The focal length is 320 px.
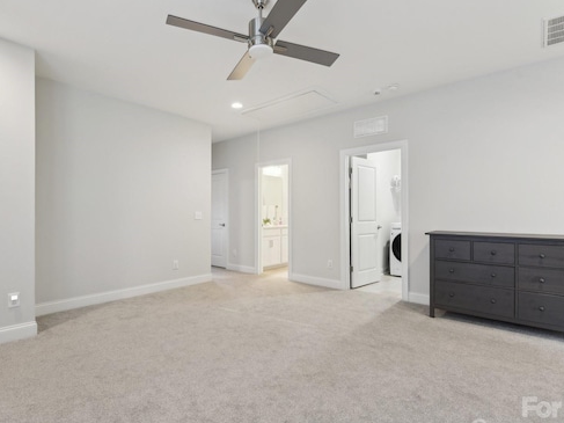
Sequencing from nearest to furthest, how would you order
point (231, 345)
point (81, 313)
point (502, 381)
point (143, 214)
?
point (502, 381), point (231, 345), point (81, 313), point (143, 214)

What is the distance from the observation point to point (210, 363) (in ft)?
7.56

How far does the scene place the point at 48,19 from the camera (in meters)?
2.42

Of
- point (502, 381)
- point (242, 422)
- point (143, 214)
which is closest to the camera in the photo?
point (242, 422)

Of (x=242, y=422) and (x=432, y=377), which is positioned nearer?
(x=242, y=422)

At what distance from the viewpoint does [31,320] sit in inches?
110

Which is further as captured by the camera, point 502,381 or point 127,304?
point 127,304

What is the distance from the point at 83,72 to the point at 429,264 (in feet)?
14.4

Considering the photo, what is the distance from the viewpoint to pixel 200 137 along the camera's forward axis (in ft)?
16.7

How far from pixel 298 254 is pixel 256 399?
3367 mm

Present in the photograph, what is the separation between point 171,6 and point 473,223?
3569 mm

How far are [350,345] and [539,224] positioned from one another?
230cm

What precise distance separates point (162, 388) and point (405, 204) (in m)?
3.34

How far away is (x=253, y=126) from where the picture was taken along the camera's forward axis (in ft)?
17.9

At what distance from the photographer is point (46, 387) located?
6.40 ft

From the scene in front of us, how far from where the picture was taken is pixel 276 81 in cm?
359

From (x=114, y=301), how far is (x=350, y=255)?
10.6 ft

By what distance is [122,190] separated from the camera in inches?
161

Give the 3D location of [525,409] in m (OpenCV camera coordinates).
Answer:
(1.34, 1.10, 1.80)

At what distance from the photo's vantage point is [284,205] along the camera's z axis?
24.6 feet

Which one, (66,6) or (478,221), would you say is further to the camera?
(478,221)

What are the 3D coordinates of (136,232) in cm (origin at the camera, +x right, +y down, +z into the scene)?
(-198, 28, 424)

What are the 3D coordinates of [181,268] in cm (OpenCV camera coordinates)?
(-154, 86, 477)
